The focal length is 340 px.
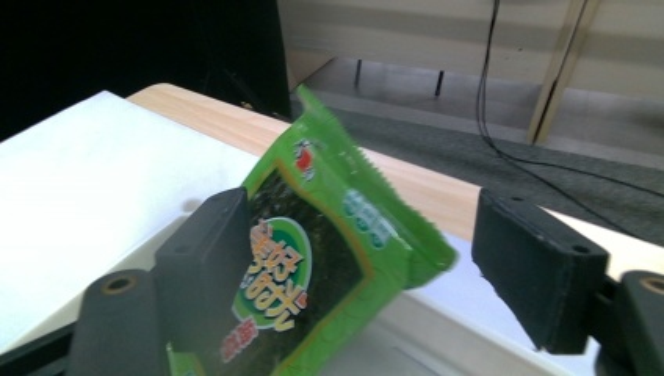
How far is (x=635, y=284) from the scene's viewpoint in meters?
0.060

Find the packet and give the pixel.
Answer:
(313, 259)

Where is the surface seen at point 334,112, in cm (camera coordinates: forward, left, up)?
(167.6, -1.5, 37.0)

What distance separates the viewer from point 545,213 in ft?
0.264

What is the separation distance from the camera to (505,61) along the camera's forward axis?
1174 millimetres

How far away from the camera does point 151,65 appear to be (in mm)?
1311

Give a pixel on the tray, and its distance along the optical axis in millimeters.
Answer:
[439, 329], 168 millimeters

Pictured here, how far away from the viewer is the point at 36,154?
0.349 m

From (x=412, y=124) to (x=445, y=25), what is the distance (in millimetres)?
433

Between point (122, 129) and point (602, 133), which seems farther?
point (602, 133)

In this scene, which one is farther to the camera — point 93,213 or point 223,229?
point 93,213

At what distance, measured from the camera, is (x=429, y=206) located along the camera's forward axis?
10.30 inches

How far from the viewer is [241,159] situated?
298 millimetres

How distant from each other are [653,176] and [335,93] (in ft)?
4.370

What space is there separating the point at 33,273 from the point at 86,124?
0.214m

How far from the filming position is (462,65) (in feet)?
4.127

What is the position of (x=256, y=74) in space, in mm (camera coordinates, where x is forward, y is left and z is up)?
(1326, 294, 440)

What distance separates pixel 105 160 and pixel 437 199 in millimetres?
308

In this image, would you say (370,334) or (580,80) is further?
(580,80)
